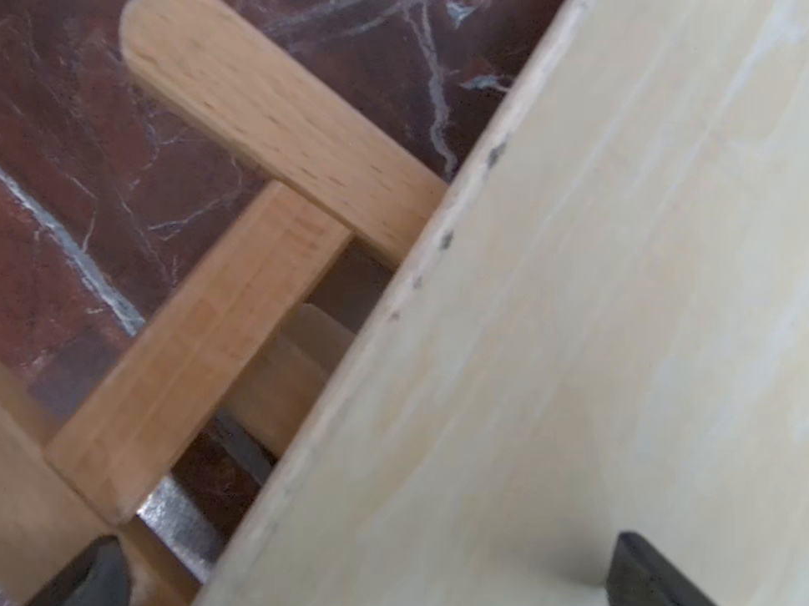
pointing line of jaws within 40 millimeters of the pale rectangular plywood board at (767,318)
Yes or no?
No.
depth from camera for the pale rectangular plywood board at (767,318)
In mm, please. Just the number.
108
